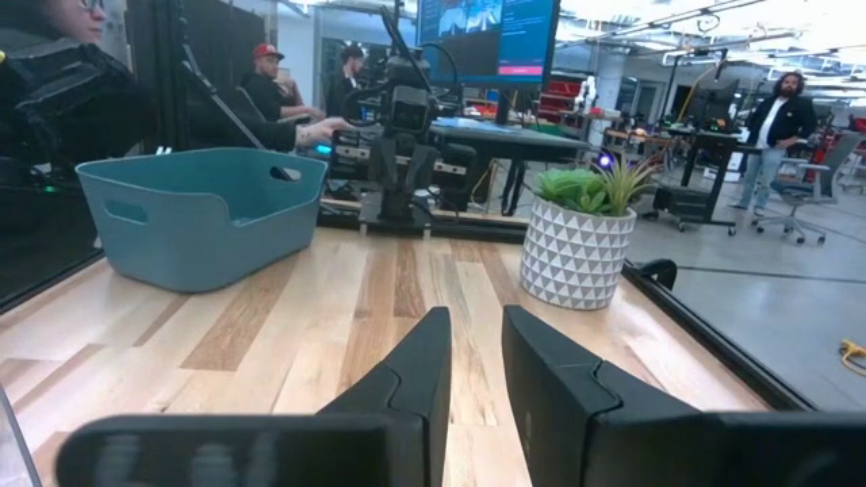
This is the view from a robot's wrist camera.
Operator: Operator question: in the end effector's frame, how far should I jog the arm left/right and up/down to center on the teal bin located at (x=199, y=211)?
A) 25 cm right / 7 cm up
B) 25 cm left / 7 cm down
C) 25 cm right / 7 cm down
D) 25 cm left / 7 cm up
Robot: B
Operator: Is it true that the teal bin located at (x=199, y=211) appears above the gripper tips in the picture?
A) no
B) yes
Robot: B
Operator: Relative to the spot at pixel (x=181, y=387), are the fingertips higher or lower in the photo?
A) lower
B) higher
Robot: B
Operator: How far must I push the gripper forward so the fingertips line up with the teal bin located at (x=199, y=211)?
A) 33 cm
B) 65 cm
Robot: A
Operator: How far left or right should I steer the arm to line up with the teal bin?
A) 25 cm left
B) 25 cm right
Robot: A
